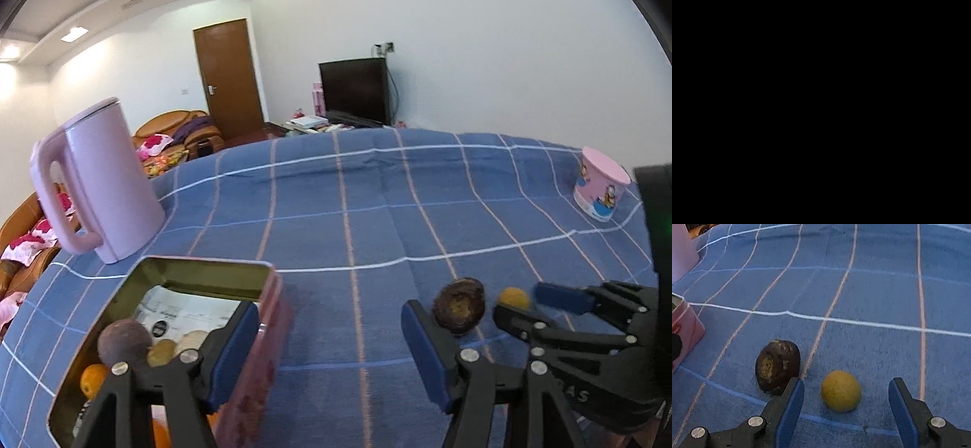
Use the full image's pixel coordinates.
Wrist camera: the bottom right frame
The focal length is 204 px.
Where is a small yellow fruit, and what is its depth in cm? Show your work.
Position in the image: (841, 391)
Endpoints: (820, 391), (861, 391)
Size in the image = 861 - 820 = 41 px
True size ≈ 2.6 cm
Distance from the camera = focal length * true size / size in the image = 204 * 2.6 / 41 = 12.9 cm
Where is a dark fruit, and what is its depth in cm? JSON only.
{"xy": [777, 366], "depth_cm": 12.8}
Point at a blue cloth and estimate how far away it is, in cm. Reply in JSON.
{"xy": [909, 287], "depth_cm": 21.5}
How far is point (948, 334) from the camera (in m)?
0.164
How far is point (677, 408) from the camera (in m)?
0.128
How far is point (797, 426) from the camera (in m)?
0.123
